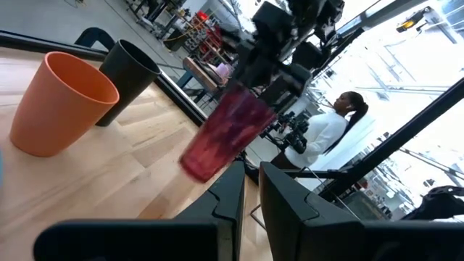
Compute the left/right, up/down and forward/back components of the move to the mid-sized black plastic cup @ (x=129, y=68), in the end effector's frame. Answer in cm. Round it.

Left by 16 cm, then up by 3 cm, then forward by 25 cm

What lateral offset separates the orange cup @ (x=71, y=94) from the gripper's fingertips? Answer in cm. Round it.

Left by 16 cm

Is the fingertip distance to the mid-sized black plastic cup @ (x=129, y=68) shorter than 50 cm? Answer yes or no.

Yes

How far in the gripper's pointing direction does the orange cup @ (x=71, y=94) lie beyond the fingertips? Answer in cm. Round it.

12 cm

